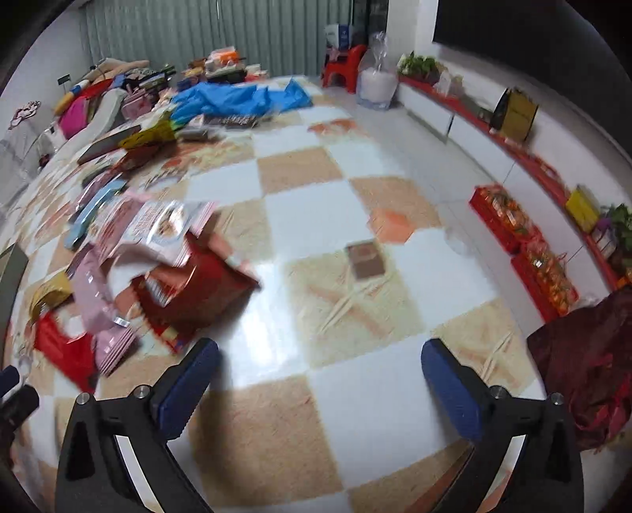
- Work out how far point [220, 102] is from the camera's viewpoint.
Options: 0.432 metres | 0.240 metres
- 0.240 metres
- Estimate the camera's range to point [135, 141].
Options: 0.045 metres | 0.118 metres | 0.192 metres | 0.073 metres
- 0.192 metres
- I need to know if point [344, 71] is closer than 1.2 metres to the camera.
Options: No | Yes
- No
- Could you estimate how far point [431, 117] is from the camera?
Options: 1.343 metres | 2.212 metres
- 1.343 metres
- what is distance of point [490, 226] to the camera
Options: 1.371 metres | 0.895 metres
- 0.895 metres
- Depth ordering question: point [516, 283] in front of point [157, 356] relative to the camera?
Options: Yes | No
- No
